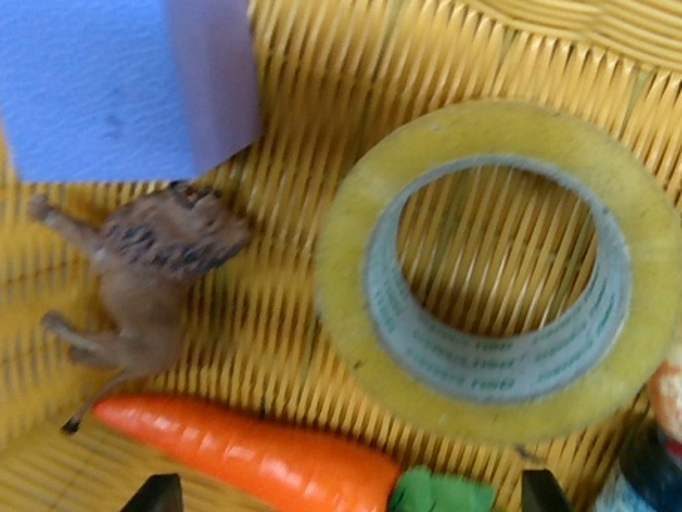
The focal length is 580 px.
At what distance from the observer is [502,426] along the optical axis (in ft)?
0.609

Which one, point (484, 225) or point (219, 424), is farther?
point (219, 424)

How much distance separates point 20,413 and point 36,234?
81mm

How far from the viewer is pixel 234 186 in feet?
0.780

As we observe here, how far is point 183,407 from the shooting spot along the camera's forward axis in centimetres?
26.3

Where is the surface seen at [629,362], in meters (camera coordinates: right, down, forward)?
(0.088, 0.033, 0.168)

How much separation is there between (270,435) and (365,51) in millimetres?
162

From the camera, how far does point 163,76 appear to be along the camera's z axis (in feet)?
0.545

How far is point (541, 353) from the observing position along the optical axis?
203 mm

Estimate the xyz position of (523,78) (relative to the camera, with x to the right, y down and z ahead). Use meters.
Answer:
(0.064, -0.063, 0.199)

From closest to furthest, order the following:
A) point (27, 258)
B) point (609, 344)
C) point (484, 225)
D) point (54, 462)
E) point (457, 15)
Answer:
1. point (609, 344)
2. point (457, 15)
3. point (484, 225)
4. point (27, 258)
5. point (54, 462)

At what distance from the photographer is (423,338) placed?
0.214 m

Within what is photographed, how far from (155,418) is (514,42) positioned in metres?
0.214

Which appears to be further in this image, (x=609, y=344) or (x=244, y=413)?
(x=244, y=413)

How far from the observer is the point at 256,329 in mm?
256

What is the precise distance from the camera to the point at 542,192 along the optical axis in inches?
8.22

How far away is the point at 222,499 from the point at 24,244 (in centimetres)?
13.5

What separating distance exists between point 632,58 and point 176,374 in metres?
0.229

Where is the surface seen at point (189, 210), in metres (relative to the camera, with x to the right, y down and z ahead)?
(-0.055, -0.017, 0.217)

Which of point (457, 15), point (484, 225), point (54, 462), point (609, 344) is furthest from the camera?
point (54, 462)

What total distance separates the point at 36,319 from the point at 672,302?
242 millimetres

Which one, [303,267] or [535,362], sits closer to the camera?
[535,362]

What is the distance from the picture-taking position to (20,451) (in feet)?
0.854
